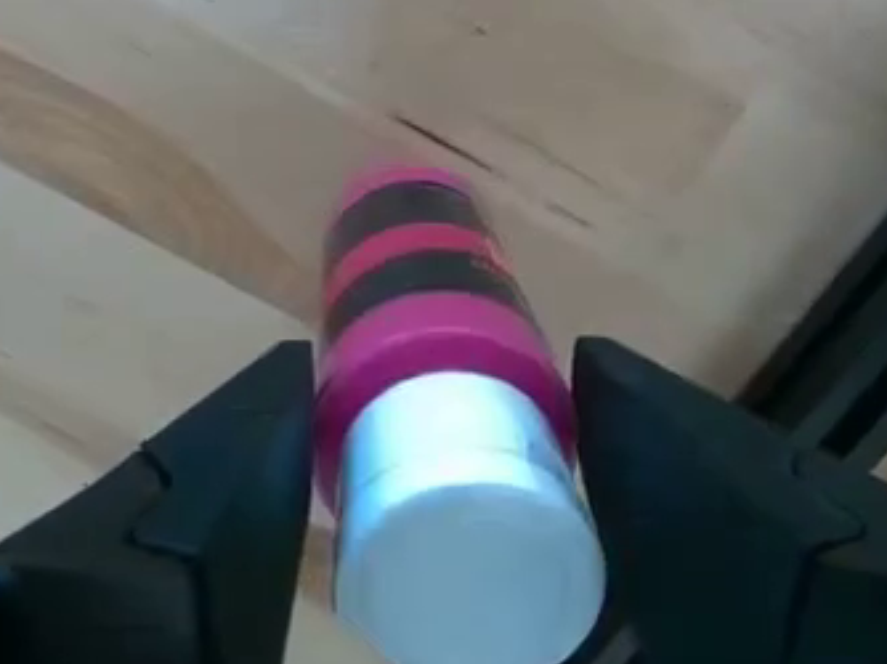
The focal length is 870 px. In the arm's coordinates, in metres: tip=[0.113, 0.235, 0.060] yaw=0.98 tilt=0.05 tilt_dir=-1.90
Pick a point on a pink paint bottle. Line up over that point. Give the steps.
Pink paint bottle: at (471, 559)
Spot straight below the gripper: (462, 383)
Error right in the image: about 0.000 m
Error up in the image: about 0.000 m
Image right, in the arm's axes = (cos(yaw), sin(yaw)) = (cos(0.98), sin(0.98)) = (0.557, 0.830)
Image up, in the arm's axes = (-sin(yaw), cos(yaw)) = (-0.830, 0.557)
Move = error right * image right + error up * image up = 0.000 * (0.557, 0.830) + 0.000 * (-0.830, 0.557) = (0.000, 0.000) m
New position = tip + move = (0.113, 0.235) + (0.000, 0.000) = (0.113, 0.235) m
Distance to move = sqrt(0.000^2 + 0.000^2) = 0.000 m
Lined up to begin with (within 0.02 m)? 0.000 < 0.02, so yes
